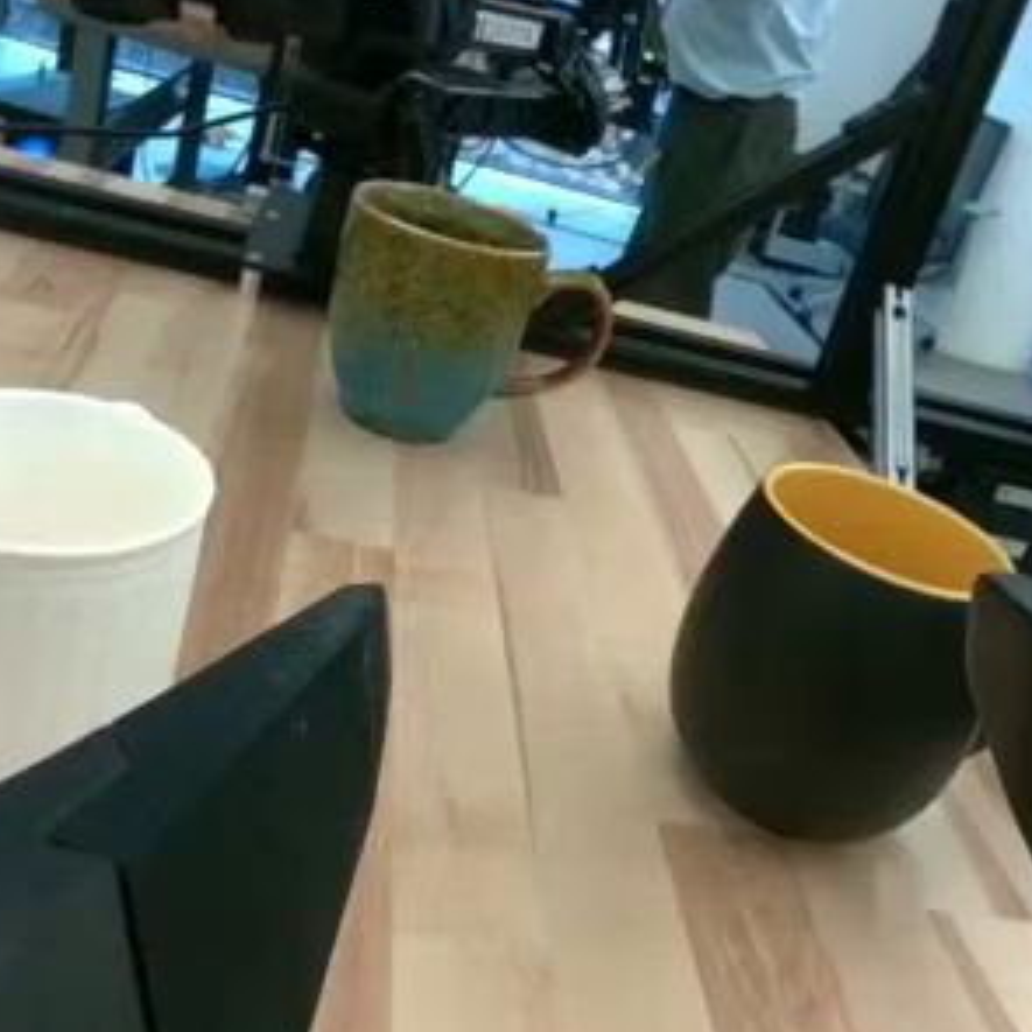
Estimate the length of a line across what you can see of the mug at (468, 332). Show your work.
Real size: about 12.5 cm
Edge pixels: (450, 434), (490, 210)
Size in pixels = sqrt((490 - 450)^2 + (434 - 210)^2) = 228 px
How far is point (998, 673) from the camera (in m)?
0.10
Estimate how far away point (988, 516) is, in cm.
86.4
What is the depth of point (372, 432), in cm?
59.0
